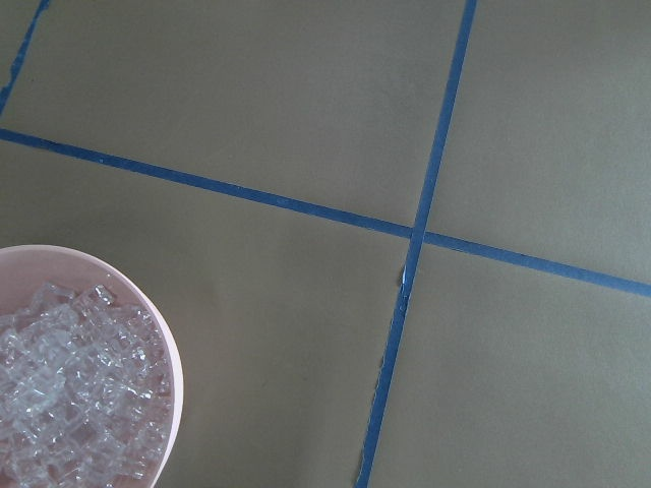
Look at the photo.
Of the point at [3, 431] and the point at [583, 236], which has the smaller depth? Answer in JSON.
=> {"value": "point at [3, 431]"}
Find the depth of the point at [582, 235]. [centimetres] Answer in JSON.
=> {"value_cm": 40.1}
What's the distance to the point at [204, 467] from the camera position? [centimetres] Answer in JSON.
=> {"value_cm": 36.9}
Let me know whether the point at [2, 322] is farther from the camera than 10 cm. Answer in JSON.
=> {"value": true}
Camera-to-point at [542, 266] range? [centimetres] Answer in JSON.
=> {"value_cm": 39.6}
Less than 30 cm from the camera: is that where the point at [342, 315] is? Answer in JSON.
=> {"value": false}
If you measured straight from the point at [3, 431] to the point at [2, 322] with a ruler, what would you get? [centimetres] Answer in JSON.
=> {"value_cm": 7.8}
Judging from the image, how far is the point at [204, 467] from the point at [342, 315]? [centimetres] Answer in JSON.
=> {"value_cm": 16.0}
